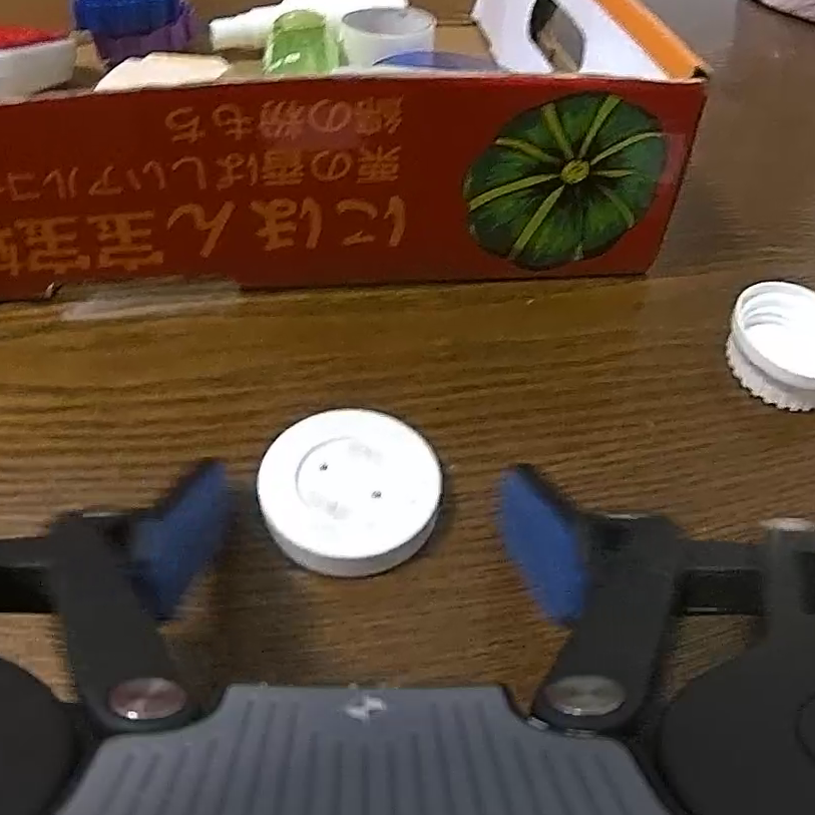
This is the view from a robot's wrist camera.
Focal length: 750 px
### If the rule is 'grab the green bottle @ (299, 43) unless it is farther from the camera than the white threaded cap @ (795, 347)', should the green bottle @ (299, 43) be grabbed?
no

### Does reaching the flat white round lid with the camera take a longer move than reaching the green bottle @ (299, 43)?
no

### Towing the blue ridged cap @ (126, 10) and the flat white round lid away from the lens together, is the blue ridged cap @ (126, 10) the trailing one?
no

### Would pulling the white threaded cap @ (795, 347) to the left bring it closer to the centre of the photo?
yes

